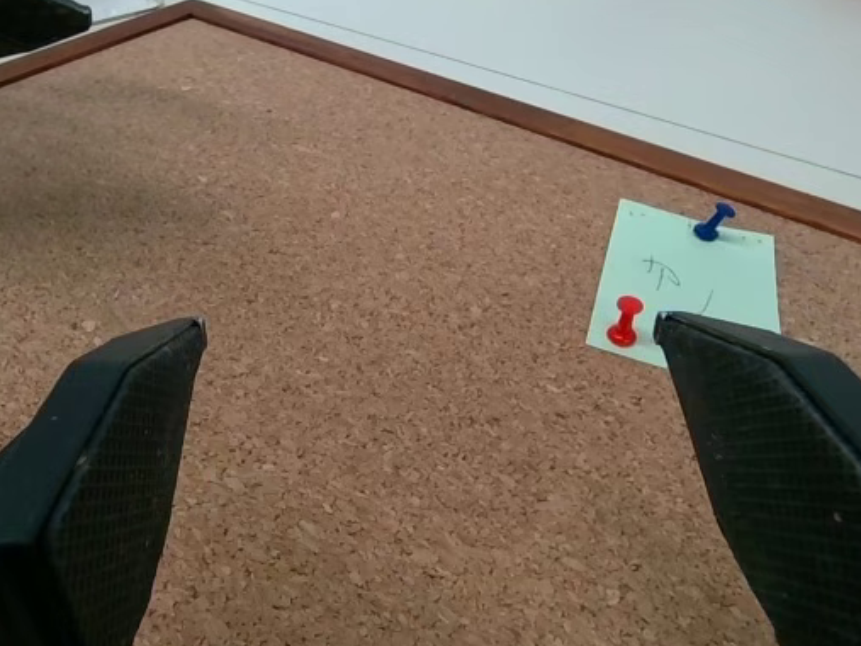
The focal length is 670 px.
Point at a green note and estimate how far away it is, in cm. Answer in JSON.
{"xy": [658, 264], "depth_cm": 20.8}
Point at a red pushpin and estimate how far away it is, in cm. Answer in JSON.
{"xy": [620, 335], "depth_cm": 18.2}
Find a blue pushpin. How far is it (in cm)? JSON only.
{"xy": [707, 233], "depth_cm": 21.8}
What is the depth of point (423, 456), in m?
0.152
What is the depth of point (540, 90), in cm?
33.4
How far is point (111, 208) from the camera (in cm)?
22.3
